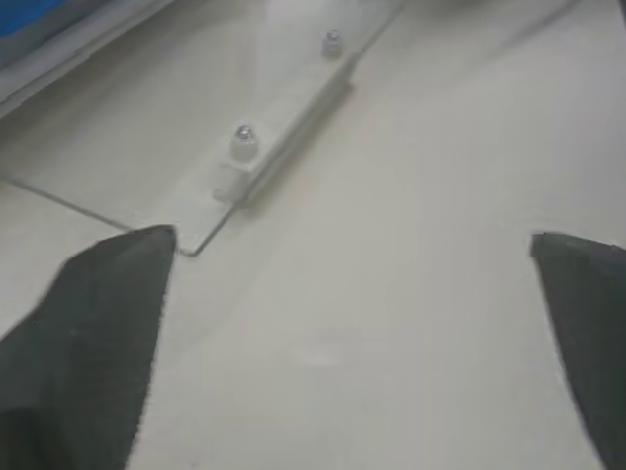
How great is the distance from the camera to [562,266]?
9.2cm

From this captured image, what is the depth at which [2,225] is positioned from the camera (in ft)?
0.799

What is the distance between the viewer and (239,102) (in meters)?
0.304

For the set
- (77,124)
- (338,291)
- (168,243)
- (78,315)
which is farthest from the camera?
(77,124)

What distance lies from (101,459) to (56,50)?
259 mm

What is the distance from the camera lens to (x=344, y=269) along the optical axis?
0.749ft

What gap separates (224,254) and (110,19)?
0.162 meters

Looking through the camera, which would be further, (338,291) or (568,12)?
(568,12)

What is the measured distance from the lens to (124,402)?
0.077 metres

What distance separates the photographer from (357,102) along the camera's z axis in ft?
1.002

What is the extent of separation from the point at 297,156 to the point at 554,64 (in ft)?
0.589

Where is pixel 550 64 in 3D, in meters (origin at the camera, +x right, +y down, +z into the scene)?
(0.145, -0.104, 0.336)

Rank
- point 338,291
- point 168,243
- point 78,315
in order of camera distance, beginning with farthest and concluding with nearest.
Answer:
point 338,291 > point 168,243 > point 78,315

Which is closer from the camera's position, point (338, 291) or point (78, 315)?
point (78, 315)

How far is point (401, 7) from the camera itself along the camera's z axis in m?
0.379

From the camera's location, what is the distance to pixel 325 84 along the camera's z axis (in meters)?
0.317

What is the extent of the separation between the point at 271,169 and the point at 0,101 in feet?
0.423

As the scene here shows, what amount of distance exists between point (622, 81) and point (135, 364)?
339 millimetres

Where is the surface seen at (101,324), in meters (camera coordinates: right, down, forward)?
(-0.027, 0.011, 0.071)

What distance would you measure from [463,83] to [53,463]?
305 mm

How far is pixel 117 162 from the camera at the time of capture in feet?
0.890

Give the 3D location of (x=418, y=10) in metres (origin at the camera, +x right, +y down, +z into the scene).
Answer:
(0.072, -0.155, 0.378)

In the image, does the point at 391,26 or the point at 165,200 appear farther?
the point at 391,26
